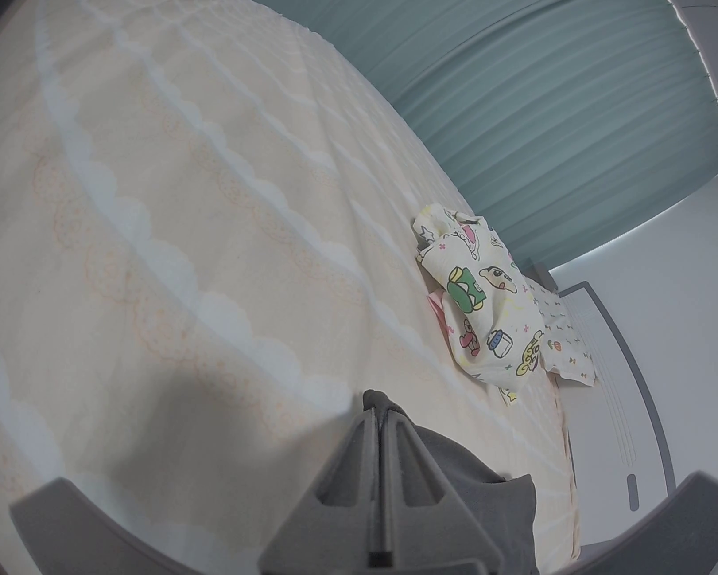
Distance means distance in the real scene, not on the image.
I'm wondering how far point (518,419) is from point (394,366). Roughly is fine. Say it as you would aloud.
Thirteen inches
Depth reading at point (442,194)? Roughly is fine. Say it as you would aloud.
Twenty-three inches
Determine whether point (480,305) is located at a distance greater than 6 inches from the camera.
Yes
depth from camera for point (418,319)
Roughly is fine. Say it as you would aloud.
Eight inches
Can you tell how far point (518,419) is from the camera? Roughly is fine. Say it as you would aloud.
Eleven inches
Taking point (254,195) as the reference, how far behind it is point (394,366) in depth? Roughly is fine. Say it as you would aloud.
One inch
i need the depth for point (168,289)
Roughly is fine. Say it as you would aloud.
Three inches
